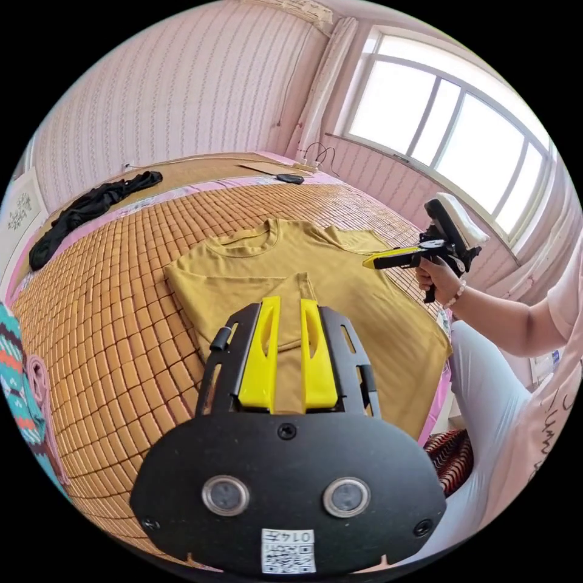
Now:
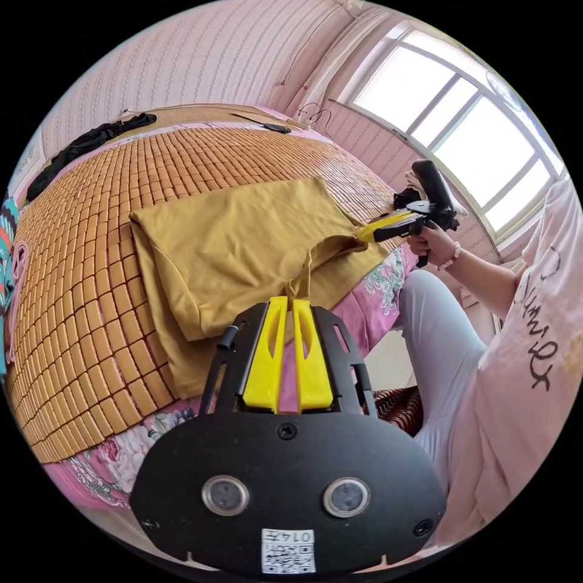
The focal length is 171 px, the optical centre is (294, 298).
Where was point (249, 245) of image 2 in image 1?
hidden
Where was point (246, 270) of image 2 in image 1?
hidden
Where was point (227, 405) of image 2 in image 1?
on the gripper
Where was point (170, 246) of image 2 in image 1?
hidden
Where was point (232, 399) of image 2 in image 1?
on the gripper
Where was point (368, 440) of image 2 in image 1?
on the gripper
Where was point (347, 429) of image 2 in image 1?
on the gripper
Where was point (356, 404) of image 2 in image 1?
on the gripper
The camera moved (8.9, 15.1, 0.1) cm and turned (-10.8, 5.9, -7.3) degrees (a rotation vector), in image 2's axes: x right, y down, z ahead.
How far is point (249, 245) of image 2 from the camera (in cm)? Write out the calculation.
Match in image 1: hidden, so can't triangulate
Estimated depth ≈ 26.2 cm
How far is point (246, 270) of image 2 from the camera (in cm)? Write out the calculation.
Match in image 1: hidden, so can't triangulate
Estimated depth ≈ 23.9 cm
